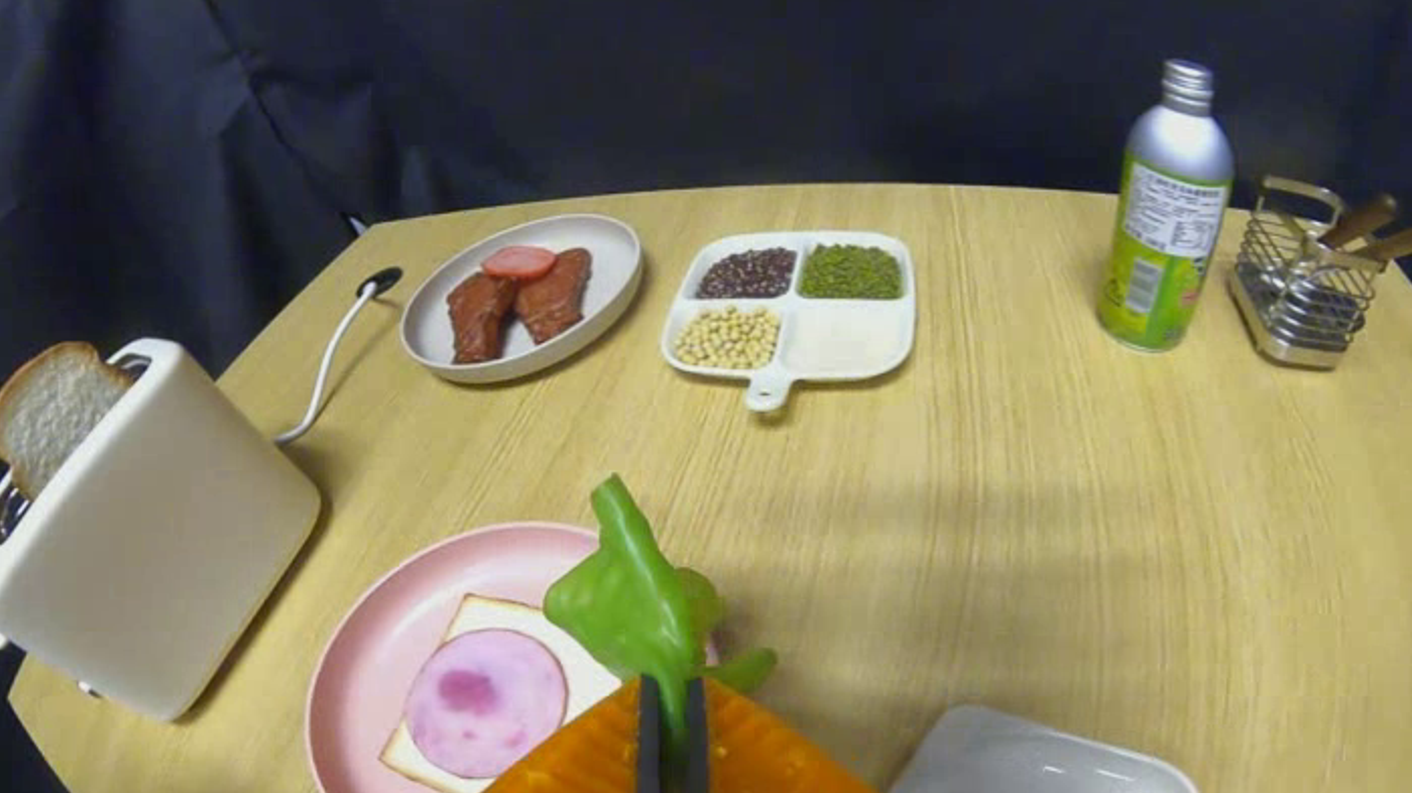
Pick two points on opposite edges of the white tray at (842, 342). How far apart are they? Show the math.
Real span ≈ 16.2 cm
Edges: (664, 321), (914, 321)
Span in pixels = 914 - 664 = 250 px
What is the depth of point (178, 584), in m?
0.277
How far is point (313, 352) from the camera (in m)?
0.581
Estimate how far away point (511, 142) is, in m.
0.786
